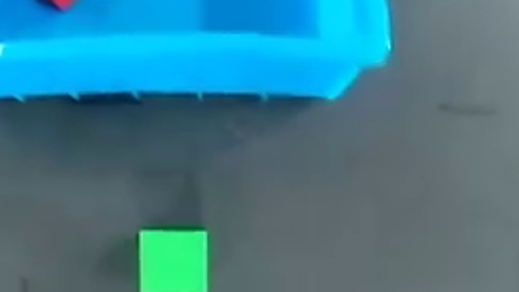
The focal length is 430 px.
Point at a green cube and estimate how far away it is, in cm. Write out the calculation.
Position in the image: (171, 254)
Endpoints: (139, 263), (208, 263)
Apparent size = 208 - 139 = 69 px
True size ≈ 3.1 cm
Distance from the camera = focal length · true size / apparent size = 430 · 3.1 / 69 = 19.3 cm
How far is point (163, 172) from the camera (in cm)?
22.1
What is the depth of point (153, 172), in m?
0.220
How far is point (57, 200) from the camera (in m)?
0.216
